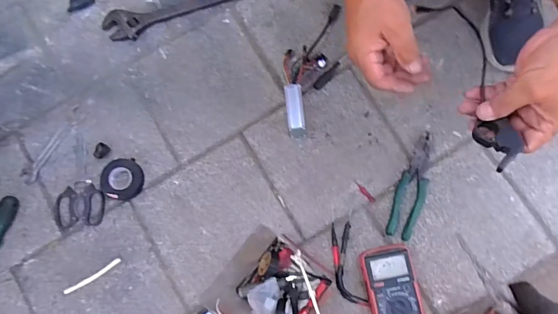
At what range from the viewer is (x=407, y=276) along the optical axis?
675mm

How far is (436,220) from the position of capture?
2.371 ft

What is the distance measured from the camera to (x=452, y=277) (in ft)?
2.278

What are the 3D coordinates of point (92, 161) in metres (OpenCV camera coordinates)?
(-0.359, 0.010, 0.827)

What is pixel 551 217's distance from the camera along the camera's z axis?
0.695 meters

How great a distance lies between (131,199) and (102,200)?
56mm

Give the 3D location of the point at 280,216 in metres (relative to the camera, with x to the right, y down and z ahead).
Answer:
(0.003, 0.112, 0.758)

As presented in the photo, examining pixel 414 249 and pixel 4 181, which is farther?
pixel 4 181

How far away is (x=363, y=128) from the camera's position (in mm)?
782

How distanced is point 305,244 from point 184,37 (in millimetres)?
487

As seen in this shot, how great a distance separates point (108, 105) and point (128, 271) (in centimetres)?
33.2

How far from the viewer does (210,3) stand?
2.871 ft

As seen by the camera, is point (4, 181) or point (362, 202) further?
point (4, 181)

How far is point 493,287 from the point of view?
51.5 cm

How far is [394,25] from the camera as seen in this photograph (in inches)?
16.74

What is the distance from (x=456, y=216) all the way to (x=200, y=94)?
1.789ft

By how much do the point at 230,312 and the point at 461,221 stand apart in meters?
0.443

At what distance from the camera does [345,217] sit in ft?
2.430

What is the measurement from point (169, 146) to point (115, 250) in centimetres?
21.7

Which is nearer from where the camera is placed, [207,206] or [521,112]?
[521,112]

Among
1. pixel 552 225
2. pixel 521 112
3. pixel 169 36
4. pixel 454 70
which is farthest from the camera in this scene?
pixel 169 36

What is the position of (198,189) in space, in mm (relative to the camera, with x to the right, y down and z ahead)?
(-151, 63, 787)

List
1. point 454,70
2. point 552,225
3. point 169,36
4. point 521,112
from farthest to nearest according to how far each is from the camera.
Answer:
point 169,36
point 454,70
point 552,225
point 521,112
